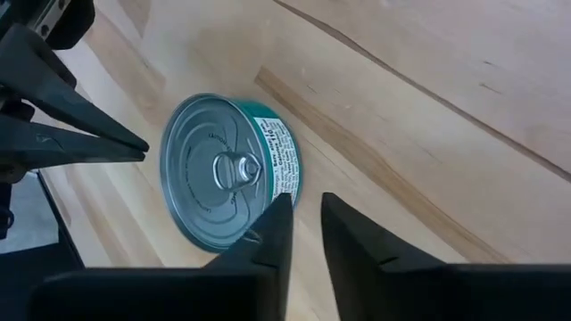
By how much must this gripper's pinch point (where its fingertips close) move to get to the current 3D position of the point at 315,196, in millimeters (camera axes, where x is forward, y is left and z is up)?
(44, -6, -2)

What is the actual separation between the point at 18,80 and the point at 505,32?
0.211 meters

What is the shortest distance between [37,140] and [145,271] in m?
0.151

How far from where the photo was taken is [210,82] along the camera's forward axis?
0.639 ft

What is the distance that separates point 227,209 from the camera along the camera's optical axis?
14.4cm

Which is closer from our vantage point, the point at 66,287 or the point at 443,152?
the point at 66,287

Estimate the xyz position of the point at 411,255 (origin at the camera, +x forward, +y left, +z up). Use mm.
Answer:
(63, -28, -21)

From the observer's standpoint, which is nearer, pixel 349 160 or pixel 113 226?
pixel 349 160

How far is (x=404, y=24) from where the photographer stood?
0.121 metres

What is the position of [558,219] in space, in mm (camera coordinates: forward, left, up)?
(97, -93, -21)

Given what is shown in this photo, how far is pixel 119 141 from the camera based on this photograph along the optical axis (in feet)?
0.515

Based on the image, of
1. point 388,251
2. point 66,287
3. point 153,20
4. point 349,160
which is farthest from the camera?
point 153,20

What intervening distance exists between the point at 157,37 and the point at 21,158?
0.129m

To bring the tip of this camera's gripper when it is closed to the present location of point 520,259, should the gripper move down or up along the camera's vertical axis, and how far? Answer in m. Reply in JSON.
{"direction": "down", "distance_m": 0.018}

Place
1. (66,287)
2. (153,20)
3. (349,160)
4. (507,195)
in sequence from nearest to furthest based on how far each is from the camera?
(66,287), (507,195), (349,160), (153,20)

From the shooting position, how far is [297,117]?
0.512 ft

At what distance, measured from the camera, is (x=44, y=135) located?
0.469ft

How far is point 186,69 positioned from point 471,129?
182 millimetres

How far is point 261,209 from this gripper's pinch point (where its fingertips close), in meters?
0.029

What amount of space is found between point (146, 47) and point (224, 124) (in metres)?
0.150

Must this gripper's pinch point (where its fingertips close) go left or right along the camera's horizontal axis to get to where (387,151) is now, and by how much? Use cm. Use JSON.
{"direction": "right", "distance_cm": 3.6}

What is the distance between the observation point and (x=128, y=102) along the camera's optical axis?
0.856 ft

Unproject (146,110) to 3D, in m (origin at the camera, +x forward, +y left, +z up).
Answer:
(0.244, 0.116, 0.041)

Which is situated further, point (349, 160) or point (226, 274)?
point (349, 160)

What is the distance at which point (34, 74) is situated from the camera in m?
0.144

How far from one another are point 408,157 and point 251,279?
0.108 metres

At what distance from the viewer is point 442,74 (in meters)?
0.115
